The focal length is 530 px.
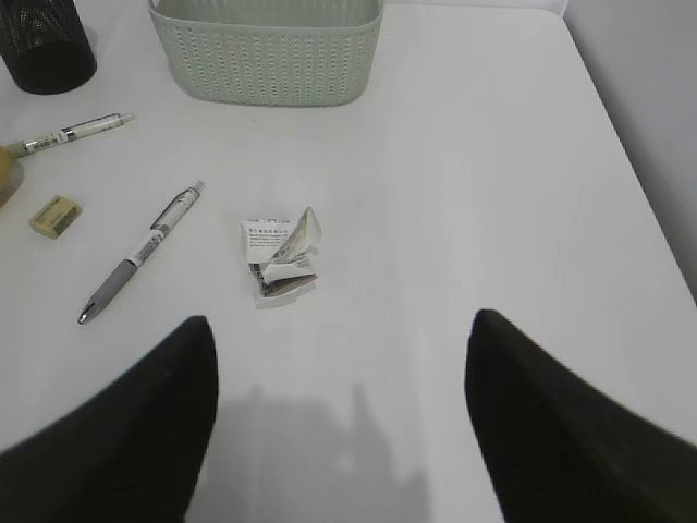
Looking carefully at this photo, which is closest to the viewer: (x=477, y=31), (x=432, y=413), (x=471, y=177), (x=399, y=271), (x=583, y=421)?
(x=583, y=421)

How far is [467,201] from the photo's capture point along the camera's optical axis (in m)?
0.457

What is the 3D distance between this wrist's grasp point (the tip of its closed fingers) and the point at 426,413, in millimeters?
243

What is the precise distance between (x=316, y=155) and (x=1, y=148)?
0.256 meters

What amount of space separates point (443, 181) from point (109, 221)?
280mm

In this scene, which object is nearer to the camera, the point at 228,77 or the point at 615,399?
the point at 615,399

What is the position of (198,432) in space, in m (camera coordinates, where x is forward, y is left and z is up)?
(0.106, 0.030, -0.038)

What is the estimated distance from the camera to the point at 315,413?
341 mm

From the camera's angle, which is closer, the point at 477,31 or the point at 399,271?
the point at 399,271

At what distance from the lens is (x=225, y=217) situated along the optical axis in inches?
17.18

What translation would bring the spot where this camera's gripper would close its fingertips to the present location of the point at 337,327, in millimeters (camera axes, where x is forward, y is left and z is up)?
(257, 9, -36)

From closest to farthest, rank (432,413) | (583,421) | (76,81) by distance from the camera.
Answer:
(583,421) < (432,413) < (76,81)

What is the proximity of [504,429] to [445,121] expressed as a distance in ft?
1.479

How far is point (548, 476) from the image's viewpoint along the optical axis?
0.081 metres

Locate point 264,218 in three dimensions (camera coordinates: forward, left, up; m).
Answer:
(0.438, 0.071, 0.018)

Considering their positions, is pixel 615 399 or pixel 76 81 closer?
pixel 615 399

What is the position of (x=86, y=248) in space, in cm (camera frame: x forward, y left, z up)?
(41.2, 20.2, -0.6)

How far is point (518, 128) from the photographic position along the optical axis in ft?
1.694

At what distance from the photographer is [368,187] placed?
18.18 inches

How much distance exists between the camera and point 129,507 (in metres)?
0.075

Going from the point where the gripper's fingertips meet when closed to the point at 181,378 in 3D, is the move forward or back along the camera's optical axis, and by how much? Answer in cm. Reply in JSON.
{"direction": "back", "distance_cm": 2.5}

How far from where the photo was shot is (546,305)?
15.59 inches

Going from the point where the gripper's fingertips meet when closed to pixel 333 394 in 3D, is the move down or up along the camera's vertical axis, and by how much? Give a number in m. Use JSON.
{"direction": "down", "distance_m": 0.075}

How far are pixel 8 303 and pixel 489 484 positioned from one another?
0.346 m

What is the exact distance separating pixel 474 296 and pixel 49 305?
30.5 centimetres

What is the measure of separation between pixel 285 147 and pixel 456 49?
0.787ft

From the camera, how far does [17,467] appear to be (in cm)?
6.7
